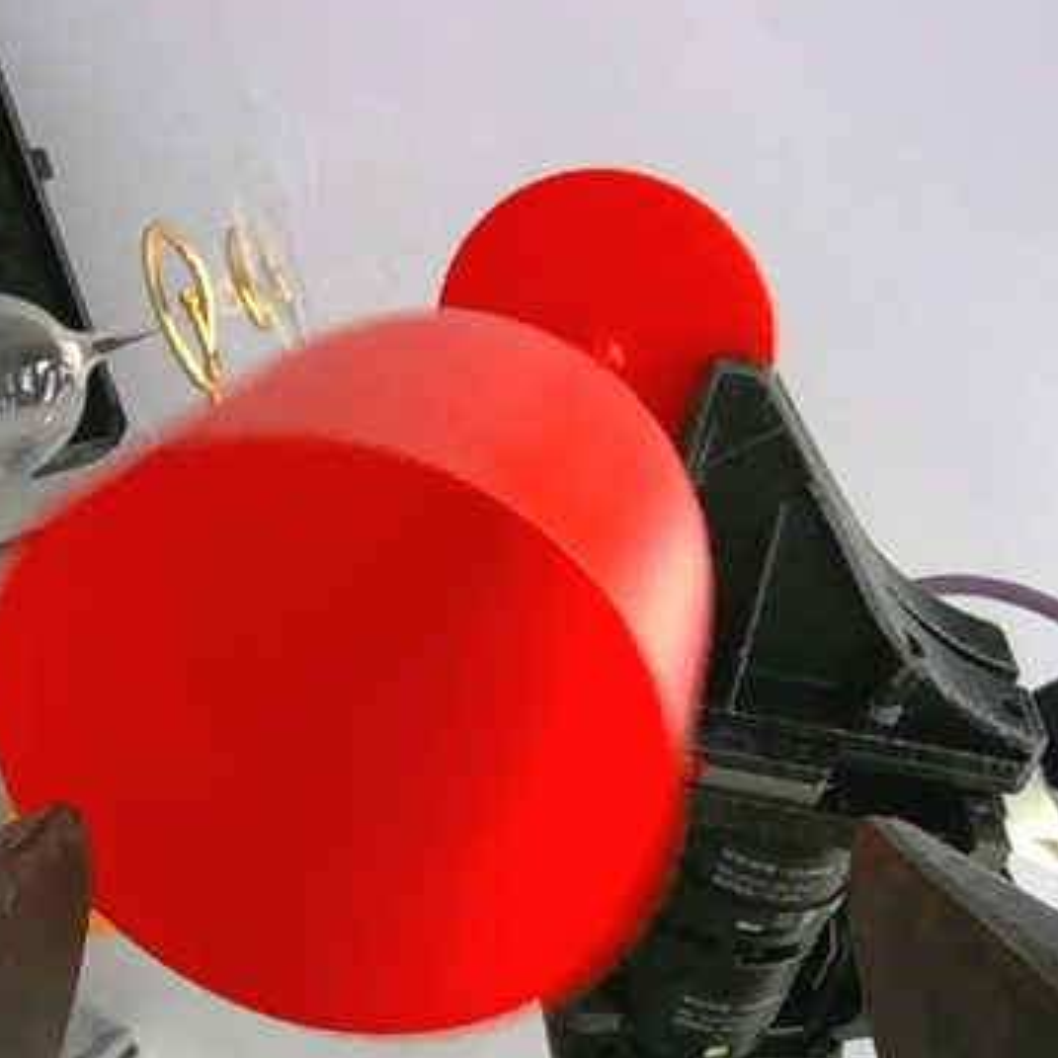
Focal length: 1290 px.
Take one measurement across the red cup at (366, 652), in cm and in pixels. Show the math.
True span ≈ 7.7 cm
Edge pixels: (199, 418), (597, 975)
Span in pixels = √((597 − 199)² + (975 − 418)²) = 685 px
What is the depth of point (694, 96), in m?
0.789
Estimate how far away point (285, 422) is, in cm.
12.5
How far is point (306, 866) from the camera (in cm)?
14.3
